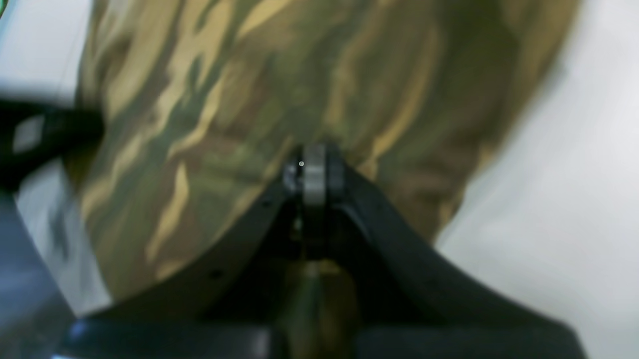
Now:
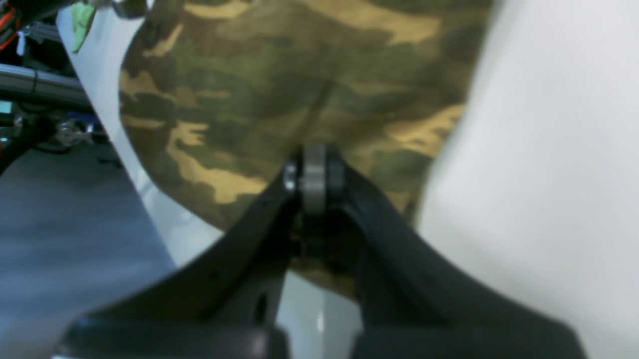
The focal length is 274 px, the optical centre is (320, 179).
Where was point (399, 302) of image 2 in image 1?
on the gripper
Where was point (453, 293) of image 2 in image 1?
on the gripper
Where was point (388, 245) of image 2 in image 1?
on the gripper
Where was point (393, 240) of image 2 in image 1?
on the gripper
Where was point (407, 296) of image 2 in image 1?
on the gripper
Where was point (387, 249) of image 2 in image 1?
on the gripper
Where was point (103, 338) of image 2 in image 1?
on the gripper
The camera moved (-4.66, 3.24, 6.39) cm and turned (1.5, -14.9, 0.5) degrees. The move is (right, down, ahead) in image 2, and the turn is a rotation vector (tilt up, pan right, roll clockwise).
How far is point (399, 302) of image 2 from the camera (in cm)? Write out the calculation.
Match in image 1: it moves with the camera, so can't triangulate
Estimated depth ≈ 6.0 cm
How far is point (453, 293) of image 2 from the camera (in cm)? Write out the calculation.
Match in image 1: it moves with the camera, so can't triangulate
Estimated depth ≈ 5.3 cm
